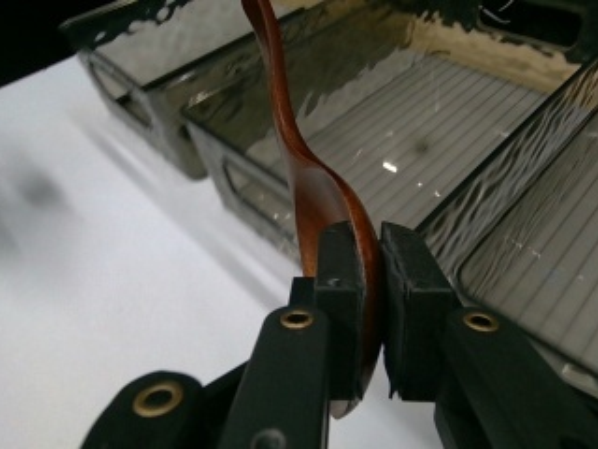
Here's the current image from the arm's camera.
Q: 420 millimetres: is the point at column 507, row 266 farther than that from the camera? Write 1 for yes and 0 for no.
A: 0
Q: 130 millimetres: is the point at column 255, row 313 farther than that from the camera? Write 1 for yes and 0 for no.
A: 1
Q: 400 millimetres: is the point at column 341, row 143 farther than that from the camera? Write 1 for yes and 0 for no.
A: 0
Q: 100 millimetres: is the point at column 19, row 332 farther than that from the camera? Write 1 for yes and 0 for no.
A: 1
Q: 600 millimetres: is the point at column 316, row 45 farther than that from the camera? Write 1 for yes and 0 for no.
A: 0
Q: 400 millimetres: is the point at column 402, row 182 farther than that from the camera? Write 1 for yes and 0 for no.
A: 0
